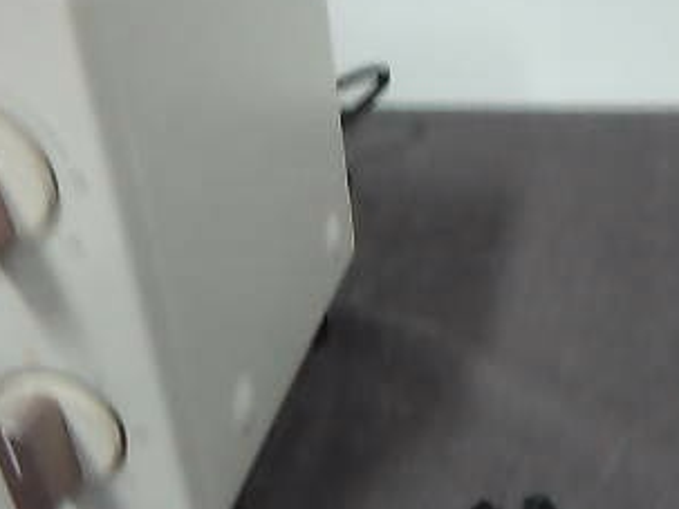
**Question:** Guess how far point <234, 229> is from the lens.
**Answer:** 12.6 inches.

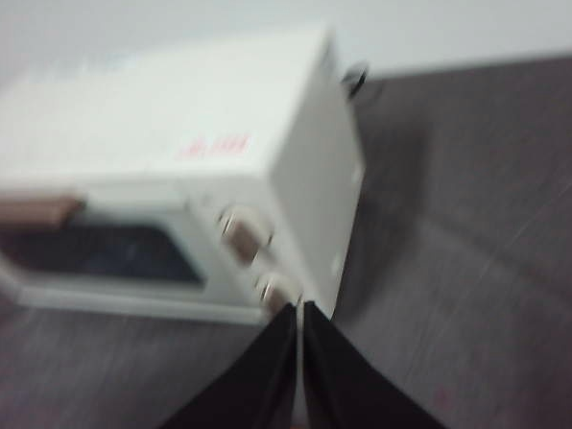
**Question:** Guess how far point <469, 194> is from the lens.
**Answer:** 18.1 inches.

